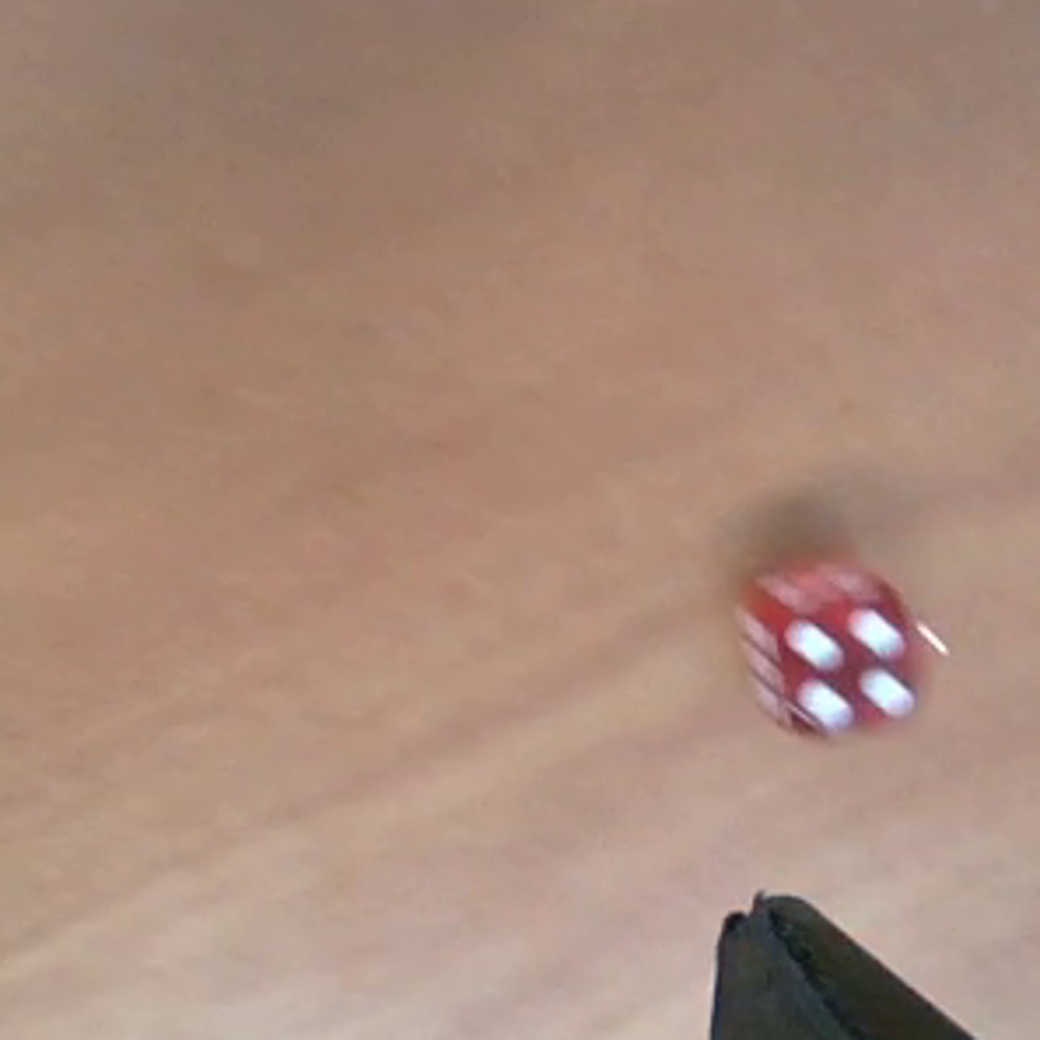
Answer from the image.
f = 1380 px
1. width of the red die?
about 1.8 centimetres
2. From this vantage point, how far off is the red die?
about 15.3 centimetres
